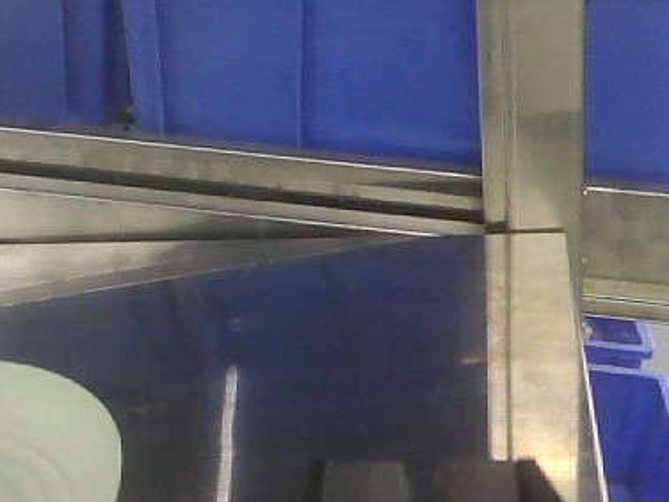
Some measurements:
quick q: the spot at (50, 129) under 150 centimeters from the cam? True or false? true
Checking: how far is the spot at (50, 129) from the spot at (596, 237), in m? 0.380 meters
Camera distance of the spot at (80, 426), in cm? 34.8 centimeters
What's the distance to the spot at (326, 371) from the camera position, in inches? 16.3 inches
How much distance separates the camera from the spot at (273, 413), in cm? 38.3 centimeters
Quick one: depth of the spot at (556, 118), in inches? 20.8 inches
